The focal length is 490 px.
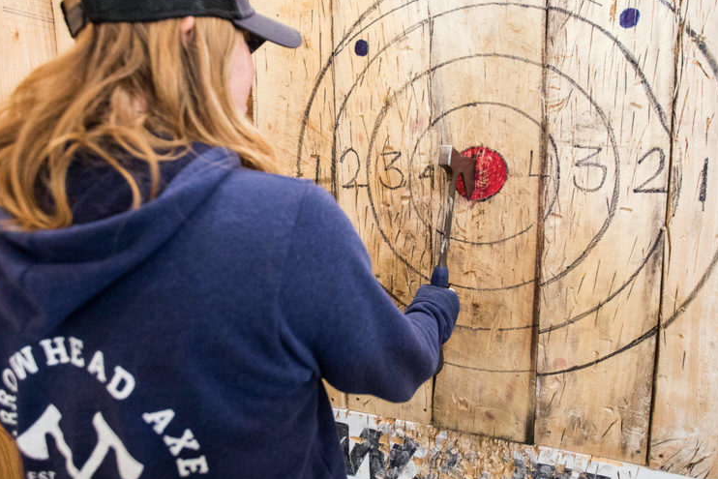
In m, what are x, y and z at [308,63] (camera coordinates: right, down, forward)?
(-0.12, -0.41, 1.12)

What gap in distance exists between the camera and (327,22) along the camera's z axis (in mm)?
1082

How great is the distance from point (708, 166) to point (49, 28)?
4.73 ft

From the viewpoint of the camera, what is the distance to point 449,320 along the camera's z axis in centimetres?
85

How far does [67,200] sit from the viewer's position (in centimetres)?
52

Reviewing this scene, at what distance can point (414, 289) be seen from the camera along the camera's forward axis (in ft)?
3.63

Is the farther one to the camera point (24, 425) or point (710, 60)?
point (710, 60)

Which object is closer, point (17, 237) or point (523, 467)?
point (17, 237)

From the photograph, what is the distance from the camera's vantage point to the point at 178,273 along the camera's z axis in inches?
19.9

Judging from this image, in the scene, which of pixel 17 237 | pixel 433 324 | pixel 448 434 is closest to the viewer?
pixel 17 237

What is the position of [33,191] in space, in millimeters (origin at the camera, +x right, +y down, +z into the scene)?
(-353, -53, 533)

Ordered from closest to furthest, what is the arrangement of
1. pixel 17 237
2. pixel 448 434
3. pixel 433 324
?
pixel 17 237
pixel 433 324
pixel 448 434

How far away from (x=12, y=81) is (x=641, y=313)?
144 cm

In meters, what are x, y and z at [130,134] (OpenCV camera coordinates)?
(-0.24, -0.11, 0.51)

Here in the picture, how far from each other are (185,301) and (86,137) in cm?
20

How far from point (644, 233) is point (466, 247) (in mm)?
330

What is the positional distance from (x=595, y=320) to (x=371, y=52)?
717mm

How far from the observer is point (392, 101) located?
1.05 m

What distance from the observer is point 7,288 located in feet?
1.81

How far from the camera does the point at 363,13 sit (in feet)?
3.43

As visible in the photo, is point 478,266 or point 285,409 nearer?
point 285,409

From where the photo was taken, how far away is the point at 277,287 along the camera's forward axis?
52 cm

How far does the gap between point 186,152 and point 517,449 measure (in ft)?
3.01
